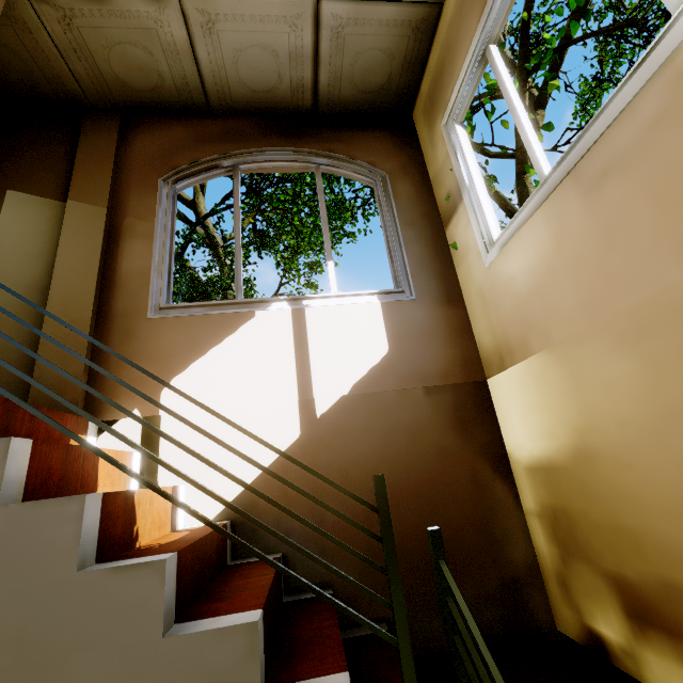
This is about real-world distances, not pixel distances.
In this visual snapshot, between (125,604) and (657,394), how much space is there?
2.01 meters

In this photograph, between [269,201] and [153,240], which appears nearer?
[153,240]

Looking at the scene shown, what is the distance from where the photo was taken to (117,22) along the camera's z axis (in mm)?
2531

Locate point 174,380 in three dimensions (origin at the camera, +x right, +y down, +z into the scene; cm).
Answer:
(-113, 26, 231)

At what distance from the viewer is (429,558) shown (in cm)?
206

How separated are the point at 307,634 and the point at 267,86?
3919 millimetres

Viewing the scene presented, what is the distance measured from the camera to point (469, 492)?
2.22 m

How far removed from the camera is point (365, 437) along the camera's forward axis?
2289mm

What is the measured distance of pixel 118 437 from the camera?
1278 millimetres

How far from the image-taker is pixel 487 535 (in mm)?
2141

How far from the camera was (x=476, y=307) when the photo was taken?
101 inches

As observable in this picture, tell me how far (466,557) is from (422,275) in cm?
199

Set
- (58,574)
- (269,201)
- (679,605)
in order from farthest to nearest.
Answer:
(269,201) → (679,605) → (58,574)

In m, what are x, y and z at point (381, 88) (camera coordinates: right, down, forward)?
(0.38, -2.38, 3.21)

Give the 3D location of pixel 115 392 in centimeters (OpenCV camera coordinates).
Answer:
(-149, 33, 225)

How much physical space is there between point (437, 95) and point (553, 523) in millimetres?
3304

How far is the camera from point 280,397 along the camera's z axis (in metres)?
2.33

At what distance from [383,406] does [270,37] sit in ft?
9.93

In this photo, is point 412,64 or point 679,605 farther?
point 412,64

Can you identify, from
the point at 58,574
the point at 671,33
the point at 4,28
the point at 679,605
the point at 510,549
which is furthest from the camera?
the point at 4,28

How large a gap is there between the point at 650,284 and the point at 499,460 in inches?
56.7

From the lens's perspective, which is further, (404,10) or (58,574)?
(404,10)

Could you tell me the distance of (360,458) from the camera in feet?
7.34
